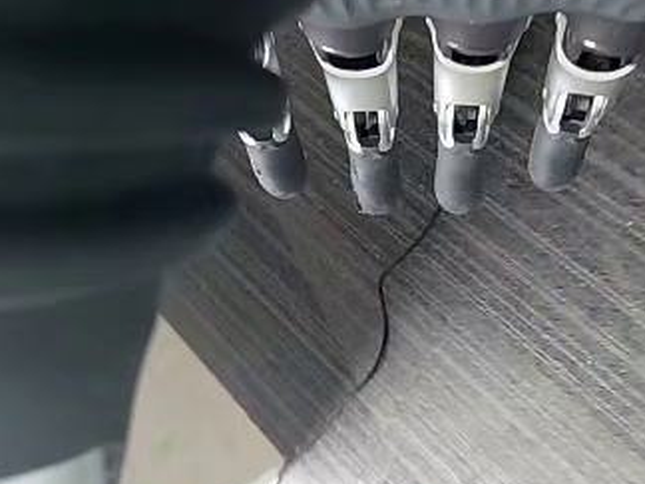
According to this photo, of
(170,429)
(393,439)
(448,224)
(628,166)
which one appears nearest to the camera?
(628,166)

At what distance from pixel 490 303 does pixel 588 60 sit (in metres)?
0.63

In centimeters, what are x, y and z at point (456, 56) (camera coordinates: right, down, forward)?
(3.2, -4.3, 14.8)

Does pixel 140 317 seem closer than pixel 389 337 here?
Yes

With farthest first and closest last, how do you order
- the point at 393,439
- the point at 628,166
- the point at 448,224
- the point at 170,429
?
the point at 170,429
the point at 393,439
the point at 448,224
the point at 628,166

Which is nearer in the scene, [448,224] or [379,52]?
[379,52]

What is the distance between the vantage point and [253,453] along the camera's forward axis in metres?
1.10

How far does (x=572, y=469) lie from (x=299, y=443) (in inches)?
19.92

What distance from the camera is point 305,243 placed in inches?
37.41

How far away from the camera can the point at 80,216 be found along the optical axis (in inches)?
2.20

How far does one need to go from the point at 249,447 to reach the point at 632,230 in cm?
76.8

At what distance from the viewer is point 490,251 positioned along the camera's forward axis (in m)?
0.72

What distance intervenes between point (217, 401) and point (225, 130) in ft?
3.79

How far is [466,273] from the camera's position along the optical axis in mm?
755

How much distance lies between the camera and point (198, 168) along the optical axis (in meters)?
0.07

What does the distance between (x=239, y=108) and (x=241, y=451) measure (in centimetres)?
110.5

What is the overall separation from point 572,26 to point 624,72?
0.075 feet

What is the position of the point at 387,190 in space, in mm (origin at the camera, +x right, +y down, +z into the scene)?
(21, -16, 202)

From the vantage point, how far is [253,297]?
1.07m

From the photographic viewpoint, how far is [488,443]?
786 mm

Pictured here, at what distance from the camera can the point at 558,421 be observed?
2.313 ft

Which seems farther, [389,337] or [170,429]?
[170,429]

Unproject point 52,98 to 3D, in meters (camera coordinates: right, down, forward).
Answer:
(-0.020, -0.011, 0.052)
